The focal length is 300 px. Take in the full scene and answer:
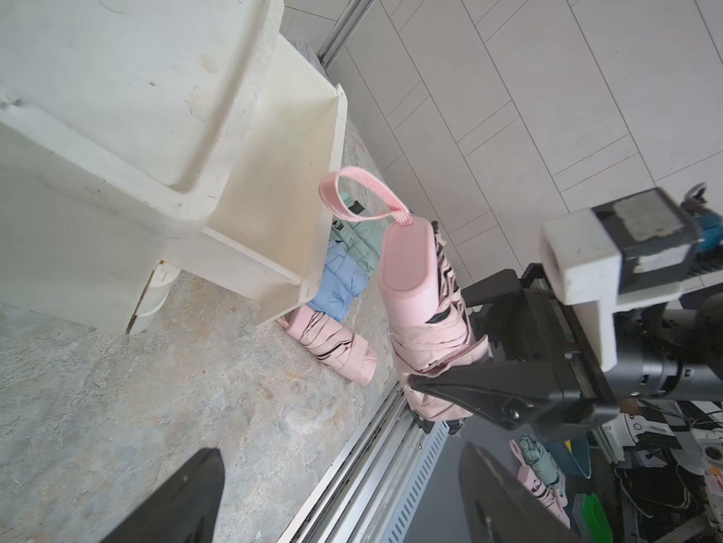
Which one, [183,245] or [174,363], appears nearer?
[183,245]

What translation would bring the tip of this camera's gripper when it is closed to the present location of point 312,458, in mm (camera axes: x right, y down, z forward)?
(-65, 198, 330)

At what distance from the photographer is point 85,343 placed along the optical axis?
29.5 cm

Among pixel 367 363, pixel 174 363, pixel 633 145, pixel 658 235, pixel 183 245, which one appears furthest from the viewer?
pixel 633 145

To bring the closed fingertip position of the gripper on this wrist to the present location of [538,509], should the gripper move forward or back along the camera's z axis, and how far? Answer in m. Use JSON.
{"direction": "back", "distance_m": 0.027}

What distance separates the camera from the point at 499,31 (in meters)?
0.645

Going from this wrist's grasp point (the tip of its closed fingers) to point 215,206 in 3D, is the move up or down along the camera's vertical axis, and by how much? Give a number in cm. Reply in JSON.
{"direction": "up", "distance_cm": 9.0}

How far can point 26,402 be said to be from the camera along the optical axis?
0.253 meters

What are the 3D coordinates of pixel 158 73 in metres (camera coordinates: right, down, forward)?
(-0.129, -0.117, 0.188)

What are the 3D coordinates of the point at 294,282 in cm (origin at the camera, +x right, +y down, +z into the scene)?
(-5.2, 0.9, 22.9)

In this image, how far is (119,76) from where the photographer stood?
17.1 centimetres

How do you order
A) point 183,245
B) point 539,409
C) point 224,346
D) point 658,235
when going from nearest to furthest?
1. point 658,235
2. point 539,409
3. point 183,245
4. point 224,346

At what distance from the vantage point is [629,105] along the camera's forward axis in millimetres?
593

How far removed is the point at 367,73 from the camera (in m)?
0.802

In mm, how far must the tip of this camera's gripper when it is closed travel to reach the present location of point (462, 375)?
106

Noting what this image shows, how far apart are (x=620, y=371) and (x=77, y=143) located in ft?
0.978

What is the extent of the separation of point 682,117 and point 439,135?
0.414m

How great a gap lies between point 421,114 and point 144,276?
73.4cm

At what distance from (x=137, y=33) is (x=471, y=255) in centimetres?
77.8

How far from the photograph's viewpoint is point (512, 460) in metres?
0.767

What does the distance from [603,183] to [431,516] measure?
68.3 cm

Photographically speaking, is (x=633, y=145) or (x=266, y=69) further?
(x=633, y=145)

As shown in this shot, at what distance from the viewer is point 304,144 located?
367mm

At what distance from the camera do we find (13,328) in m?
0.263

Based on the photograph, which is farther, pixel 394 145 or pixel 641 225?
pixel 394 145

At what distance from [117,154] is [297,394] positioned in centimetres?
36.7

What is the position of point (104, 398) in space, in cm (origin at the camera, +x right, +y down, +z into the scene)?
(-26.5, 12.2, 29.0)
